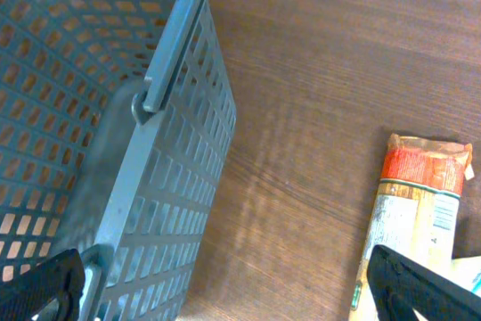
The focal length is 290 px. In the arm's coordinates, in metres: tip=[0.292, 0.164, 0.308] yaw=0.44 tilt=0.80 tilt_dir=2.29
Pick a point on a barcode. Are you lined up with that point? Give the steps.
Barcode: pixel (445, 208)
Where the gripper would land if it went straight down: (292, 255)
Gap right in the picture ≈ 0.179 m
Gap up in the picture ≈ 0.053 m
Picture right, in the arm's axes = (cos(yaw), sin(yaw)) = (cos(0.44), sin(0.44)) = (0.905, 0.426)
Picture up, in the arm's axes = (-sin(yaw), cos(yaw)) = (-0.426, 0.905)
Move = gap right * picture right + gap up * picture up = 0.179 * (0.905, 0.426) + 0.053 * (-0.426, 0.905) = (0.139, 0.124) m
New position = tip + move = (0.292, 0.164) + (0.139, 0.124) = (0.431, 0.288) m
Length of the move = sqrt(0.139^2 + 0.124^2) = 0.186 m
Lined up (within 0.02 m)? 0.186 >= 0.02, so no
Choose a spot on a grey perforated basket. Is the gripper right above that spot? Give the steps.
Grey perforated basket: pixel (89, 106)
Where the gripper would land if it went straight down: (292, 255)
Gap right in the picture ≈ -0.296 m
Gap up in the picture ≈ 0.221 m
Picture right, in the arm's axes = (cos(yaw), sin(yaw)) = (cos(0.44), sin(0.44)) = (0.905, 0.426)
Picture up, in the arm's axes = (-sin(yaw), cos(yaw)) = (-0.426, 0.905)
Move = gap right * picture right + gap up * picture up = -0.296 * (0.905, 0.426) + 0.221 * (-0.426, 0.905) = (-0.362, 0.074) m
New position = tip + move = (0.292, 0.164) + (-0.362, 0.074) = (-0.070, 0.238) m
Length of the move = sqrt((-0.362)^2 + 0.074^2) = 0.369 m
Lined up (within 0.02 m)? 0.369 >= 0.02, so no
